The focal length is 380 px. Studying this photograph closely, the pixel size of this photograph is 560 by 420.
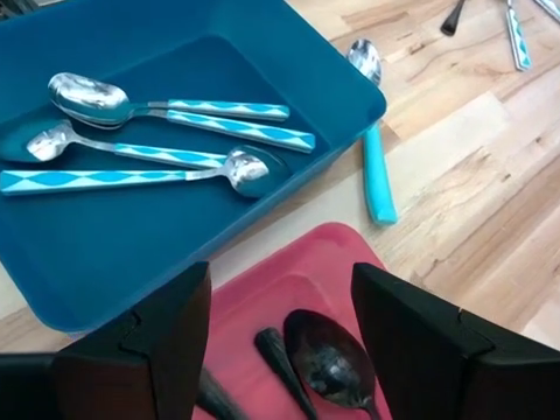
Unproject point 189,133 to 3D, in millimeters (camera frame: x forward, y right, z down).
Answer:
(295, -72, -60)

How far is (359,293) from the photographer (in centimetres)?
10.1

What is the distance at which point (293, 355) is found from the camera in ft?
0.79

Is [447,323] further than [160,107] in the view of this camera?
No

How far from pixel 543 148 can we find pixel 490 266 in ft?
0.56

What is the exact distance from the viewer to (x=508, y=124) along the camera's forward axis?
1.360 feet

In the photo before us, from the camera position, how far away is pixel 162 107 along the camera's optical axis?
0.943 ft

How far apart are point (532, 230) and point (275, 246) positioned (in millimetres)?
243

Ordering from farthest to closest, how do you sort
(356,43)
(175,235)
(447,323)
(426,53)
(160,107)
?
(426,53) → (356,43) → (160,107) → (175,235) → (447,323)

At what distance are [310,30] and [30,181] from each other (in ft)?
0.75

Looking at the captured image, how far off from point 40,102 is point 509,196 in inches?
16.09

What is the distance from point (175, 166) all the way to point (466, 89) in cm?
32.6

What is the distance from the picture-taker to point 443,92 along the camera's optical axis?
0.41 m

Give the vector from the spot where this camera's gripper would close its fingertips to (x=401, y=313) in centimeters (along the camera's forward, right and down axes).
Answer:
(-3.0, 2.4, 0.1)

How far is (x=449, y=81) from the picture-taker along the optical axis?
420mm

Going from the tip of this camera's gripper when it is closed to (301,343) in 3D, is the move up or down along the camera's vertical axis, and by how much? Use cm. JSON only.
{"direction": "down", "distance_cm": 6.5}

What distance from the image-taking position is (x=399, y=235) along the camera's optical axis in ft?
1.03

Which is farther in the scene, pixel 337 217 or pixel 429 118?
pixel 429 118

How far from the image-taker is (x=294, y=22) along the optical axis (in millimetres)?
296

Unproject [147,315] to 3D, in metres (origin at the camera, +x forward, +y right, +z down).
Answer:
(0.069, -0.025, 0.020)

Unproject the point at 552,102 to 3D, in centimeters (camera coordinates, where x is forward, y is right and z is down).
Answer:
(45.4, 30.8, -12.2)

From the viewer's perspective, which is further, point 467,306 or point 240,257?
point 467,306

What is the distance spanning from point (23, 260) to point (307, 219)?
0.20m

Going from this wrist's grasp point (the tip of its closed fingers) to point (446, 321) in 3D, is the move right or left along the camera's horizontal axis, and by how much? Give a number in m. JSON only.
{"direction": "right", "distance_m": 0.030}

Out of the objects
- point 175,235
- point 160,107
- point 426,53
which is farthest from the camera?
point 426,53

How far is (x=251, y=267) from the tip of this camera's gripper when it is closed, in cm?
15.7

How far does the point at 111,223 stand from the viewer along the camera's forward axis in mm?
250
